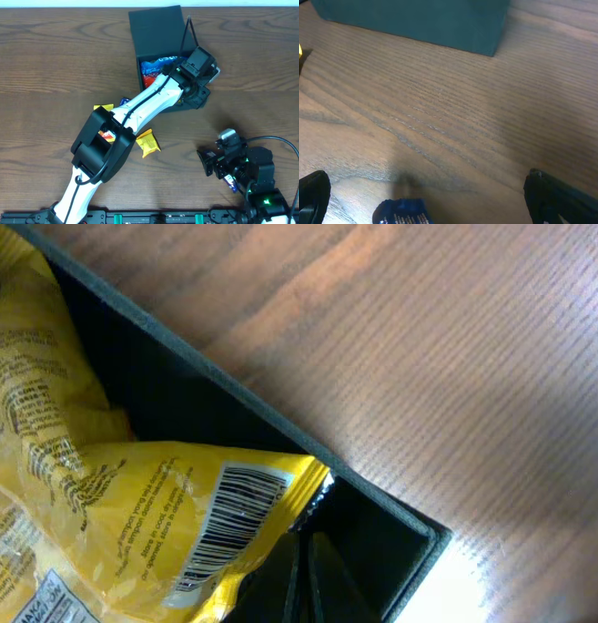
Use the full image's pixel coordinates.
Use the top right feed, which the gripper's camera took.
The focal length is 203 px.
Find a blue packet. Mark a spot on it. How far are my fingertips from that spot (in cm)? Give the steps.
Where the fingertips would meet: at (425, 185), depth ≈ 9.5 cm
Blue packet: at (402, 213), depth ≈ 11.8 cm
Ahead = object depth − fingertip depth = 11.8 − 9.5 = 2.3 cm
Right of the fingertips ≈ -1.3 cm
Down from the fingertips ≈ 2.5 cm
Straight-line distance = √(ahead² + right² + down²) = √(2.3² + (-1.3)² + 2.5²) = 3.6 cm
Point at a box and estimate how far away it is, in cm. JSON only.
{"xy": [414, 22], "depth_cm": 18.4}
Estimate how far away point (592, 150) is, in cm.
14.8
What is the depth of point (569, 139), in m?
0.153
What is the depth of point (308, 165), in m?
0.156
